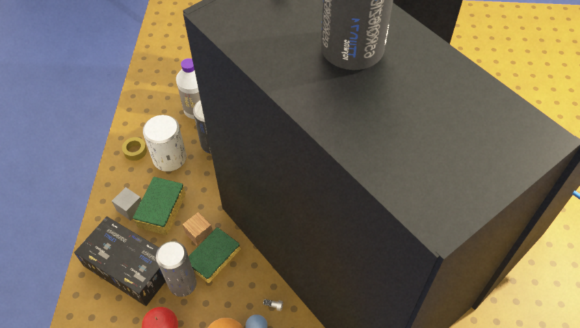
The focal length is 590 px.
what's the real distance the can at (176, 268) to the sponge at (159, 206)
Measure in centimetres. about 20.5 centimetres
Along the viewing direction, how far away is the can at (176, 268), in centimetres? about 101.4 centimetres
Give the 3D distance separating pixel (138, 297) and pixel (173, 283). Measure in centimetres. about 7.8 centimetres
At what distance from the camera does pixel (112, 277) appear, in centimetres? about 107.4 centimetres
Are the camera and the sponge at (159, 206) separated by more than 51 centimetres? yes
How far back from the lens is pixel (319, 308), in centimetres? about 103.9 centimetres
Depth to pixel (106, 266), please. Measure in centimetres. about 108.5 centimetres
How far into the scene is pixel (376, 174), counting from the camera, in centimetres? about 64.5 centimetres
